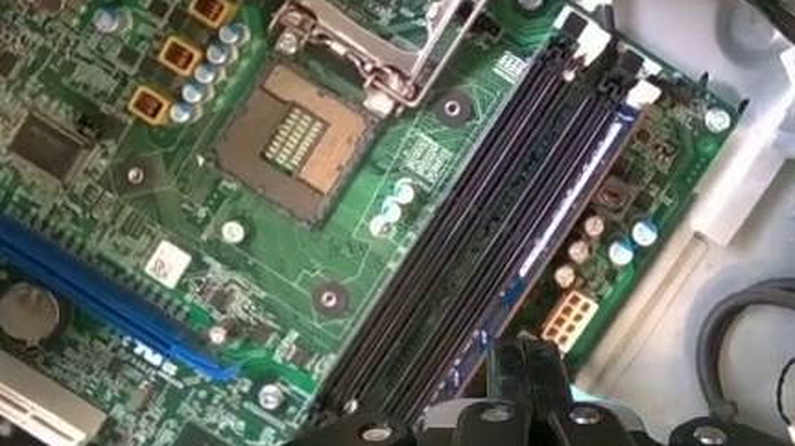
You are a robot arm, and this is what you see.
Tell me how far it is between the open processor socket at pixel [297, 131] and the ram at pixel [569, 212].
Looks like 92 mm.
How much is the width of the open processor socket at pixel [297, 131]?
roughly 39 mm
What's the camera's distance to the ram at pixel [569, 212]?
Roughly 210 mm.
